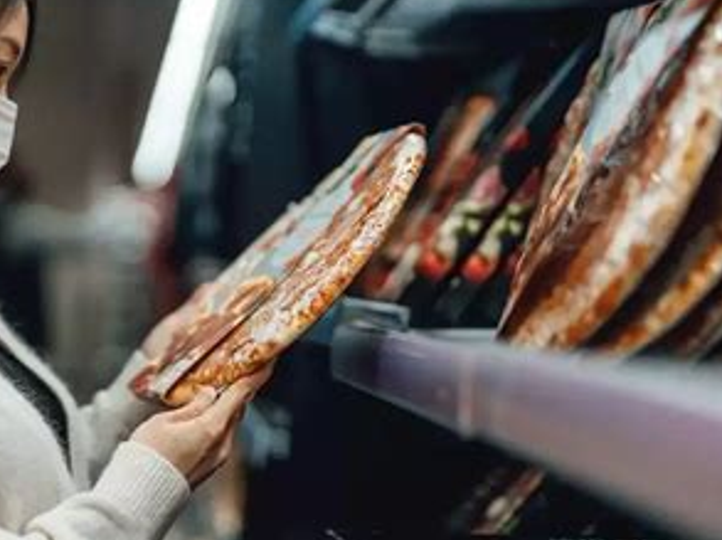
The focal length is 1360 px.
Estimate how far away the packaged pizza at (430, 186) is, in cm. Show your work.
Endpoints: (484, 93), (376, 299)
Physical span ≈ 27.9 cm
Span in the image = √((484 - 376)² + (299 - 93)²) = 233 px
Distance from the camera = focal length · physical span / span in the image = 1360 · 27.9 / 233 = 162.8 cm
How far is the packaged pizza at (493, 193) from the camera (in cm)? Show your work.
Endpoints: (588, 39), (456, 324)
Physical span ≈ 32.3 cm
Span in the image = √((588 - 456)² + (324 - 39)²) = 314 px
Distance from the camera = focal length · physical span / span in the image = 1360 · 32.3 / 314 = 139.9 cm
